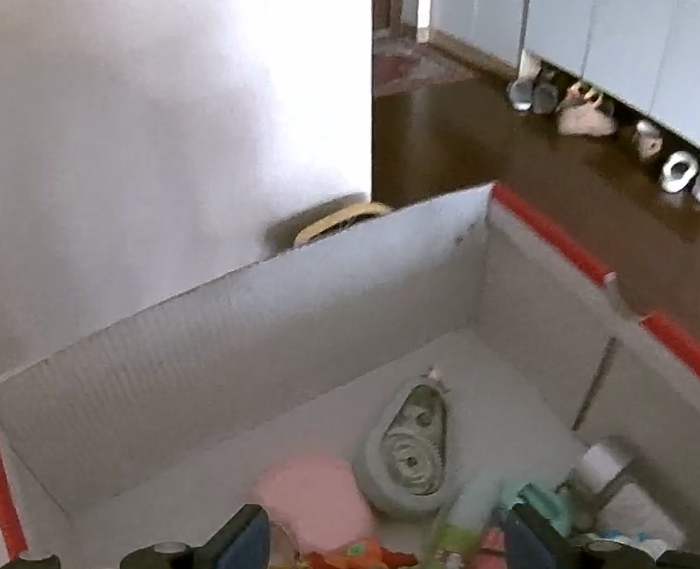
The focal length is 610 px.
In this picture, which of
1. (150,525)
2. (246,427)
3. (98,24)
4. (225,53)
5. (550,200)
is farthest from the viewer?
(550,200)

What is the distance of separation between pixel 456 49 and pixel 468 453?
2.614m

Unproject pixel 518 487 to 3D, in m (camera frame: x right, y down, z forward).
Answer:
(0.084, 0.100, 0.285)

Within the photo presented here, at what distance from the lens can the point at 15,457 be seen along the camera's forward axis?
229mm

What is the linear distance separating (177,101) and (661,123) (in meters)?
1.595

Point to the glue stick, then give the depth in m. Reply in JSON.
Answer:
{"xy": [436, 566], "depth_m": 0.252}

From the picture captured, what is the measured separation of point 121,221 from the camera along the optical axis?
1.047 m

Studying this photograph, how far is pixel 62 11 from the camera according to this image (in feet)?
2.537

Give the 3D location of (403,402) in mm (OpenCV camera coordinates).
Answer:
(28, 61, 310)

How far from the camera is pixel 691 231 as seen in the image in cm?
170.5

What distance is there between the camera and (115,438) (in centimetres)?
27.5

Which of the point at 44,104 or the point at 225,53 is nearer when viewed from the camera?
the point at 44,104

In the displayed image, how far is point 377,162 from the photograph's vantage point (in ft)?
6.405

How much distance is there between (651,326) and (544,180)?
1.750 m

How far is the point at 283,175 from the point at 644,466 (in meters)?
0.996

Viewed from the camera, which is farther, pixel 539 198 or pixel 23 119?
pixel 539 198

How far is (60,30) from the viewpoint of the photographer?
79.1 cm

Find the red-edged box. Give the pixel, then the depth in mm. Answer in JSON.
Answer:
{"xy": [248, 334], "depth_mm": 290}

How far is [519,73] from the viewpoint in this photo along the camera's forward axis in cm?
233.0
